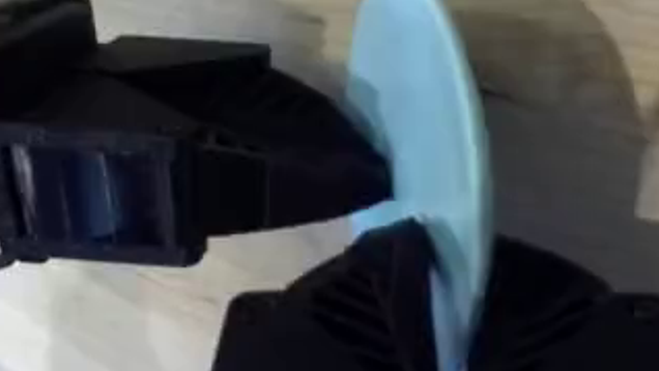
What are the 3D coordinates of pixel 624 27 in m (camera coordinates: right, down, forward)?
(0.077, -0.041, 0.189)

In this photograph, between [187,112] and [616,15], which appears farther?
[187,112]

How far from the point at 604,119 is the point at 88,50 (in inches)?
6.24

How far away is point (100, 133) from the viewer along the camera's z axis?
0.194 meters

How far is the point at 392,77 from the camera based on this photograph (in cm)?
20.9

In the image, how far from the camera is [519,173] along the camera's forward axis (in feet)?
0.719

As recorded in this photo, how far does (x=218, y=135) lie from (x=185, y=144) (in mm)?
18

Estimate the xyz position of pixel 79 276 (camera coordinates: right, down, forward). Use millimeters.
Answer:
(-125, 47, 410)

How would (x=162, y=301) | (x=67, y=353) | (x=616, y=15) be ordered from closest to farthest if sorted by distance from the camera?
(x=616, y=15)
(x=162, y=301)
(x=67, y=353)

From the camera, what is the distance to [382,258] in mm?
166

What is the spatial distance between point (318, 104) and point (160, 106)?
5.2cm

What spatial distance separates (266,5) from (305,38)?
22mm

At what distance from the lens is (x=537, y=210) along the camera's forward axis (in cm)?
21.7

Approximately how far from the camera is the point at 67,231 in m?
0.209

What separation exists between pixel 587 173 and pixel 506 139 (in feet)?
0.090

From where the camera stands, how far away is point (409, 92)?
7.78 inches

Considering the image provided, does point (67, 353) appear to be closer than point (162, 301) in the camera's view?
No

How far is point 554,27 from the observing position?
0.203 m

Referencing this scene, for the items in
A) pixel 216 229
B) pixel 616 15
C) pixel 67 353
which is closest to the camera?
pixel 616 15

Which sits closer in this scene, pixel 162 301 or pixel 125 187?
pixel 125 187

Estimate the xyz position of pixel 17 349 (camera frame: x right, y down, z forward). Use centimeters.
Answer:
(-18.0, 9.7, 47.7)

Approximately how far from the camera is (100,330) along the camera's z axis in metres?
0.408
